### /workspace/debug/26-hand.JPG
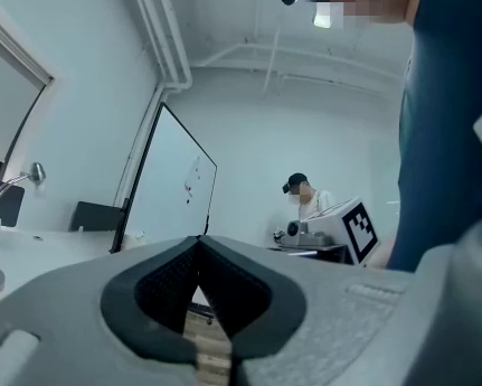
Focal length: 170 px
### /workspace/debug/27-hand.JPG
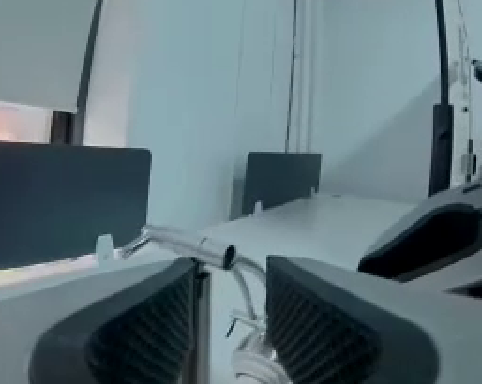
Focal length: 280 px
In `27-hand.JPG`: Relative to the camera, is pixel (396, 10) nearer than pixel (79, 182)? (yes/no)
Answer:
No
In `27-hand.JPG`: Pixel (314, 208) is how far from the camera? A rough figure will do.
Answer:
Looks like 1322 mm.
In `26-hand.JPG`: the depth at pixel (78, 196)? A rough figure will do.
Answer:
It's 989 mm away.
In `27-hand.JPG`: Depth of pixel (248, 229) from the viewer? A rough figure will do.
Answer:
Estimated at 998 mm.
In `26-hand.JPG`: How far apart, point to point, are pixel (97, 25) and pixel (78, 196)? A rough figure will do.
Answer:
Roughly 1451 mm in a straight line.
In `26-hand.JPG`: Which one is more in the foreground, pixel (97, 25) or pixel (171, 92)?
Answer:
Pixel (97, 25) is in front.
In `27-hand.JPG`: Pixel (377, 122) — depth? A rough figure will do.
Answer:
It's roughly 1543 mm from the lens.
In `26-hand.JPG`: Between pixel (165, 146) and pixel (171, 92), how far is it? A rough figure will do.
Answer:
Around 1654 mm.
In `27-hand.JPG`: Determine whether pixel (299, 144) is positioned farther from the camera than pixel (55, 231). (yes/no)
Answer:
Yes
